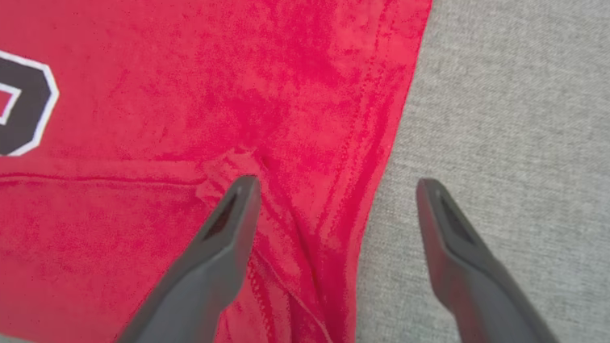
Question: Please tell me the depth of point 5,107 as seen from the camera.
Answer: approximately 6.7 in

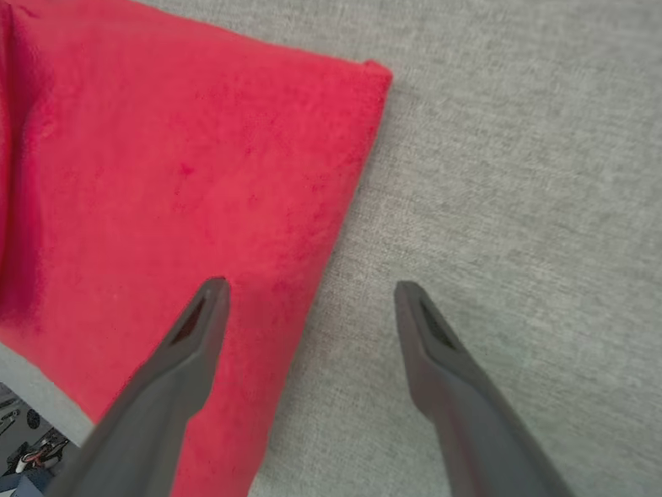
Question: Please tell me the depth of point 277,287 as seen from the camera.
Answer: approximately 5.5 in

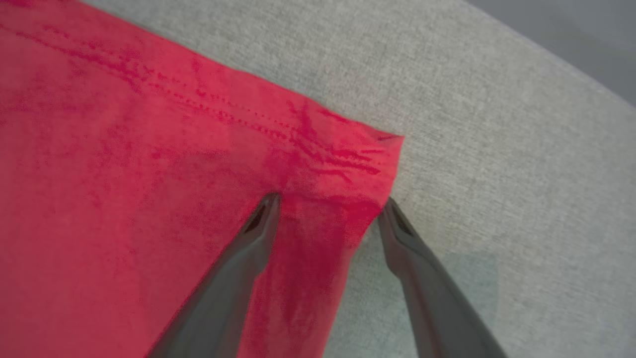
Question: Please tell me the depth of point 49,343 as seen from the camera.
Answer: approximately 3.6 in

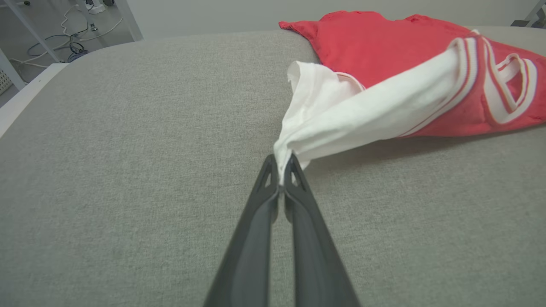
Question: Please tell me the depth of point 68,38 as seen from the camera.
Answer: approximately 43.9 in

